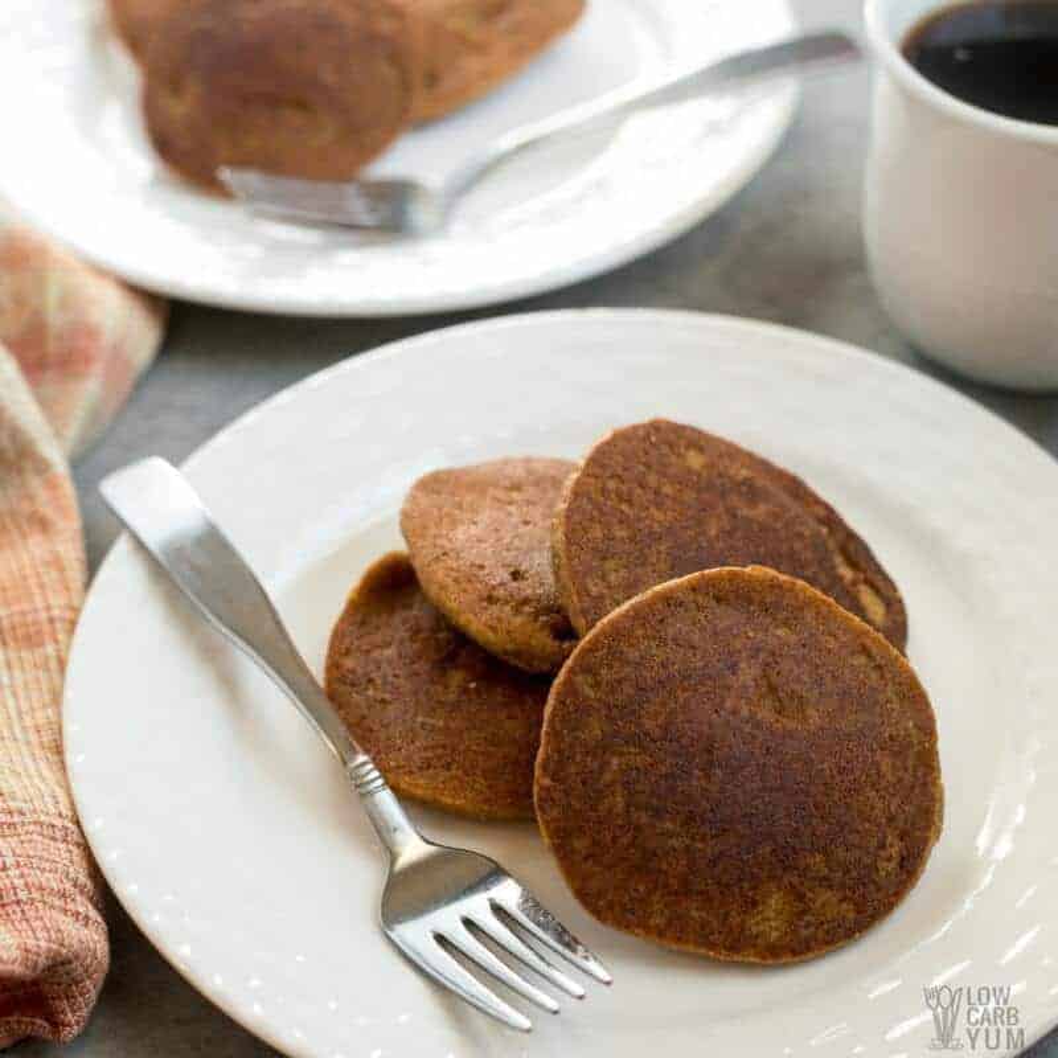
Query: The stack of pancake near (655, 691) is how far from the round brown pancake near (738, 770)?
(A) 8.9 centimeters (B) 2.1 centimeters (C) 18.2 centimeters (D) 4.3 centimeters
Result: (B)
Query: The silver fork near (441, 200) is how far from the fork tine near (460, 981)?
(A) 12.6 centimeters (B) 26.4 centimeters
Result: (B)
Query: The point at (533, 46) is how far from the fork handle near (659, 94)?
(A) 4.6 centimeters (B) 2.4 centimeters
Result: (A)
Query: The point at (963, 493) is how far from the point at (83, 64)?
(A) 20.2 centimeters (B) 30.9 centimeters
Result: (B)
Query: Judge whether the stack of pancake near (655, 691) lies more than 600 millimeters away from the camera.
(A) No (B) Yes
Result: (A)
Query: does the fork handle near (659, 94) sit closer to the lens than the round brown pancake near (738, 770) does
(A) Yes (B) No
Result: (B)
